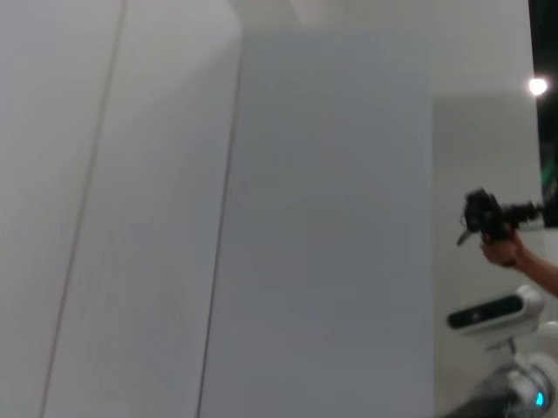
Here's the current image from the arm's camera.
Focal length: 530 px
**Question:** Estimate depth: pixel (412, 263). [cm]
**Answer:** Depth: 97.0 centimeters.

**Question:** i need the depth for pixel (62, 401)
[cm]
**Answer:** The depth is 63.5 centimeters.

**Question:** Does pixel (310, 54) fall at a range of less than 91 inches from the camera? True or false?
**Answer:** true

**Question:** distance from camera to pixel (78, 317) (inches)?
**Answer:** Maybe 25.9 inches.

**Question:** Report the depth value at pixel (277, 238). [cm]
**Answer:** About 103.2 centimeters.

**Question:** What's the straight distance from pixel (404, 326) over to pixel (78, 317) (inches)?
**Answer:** Straight line: 21.6 inches.

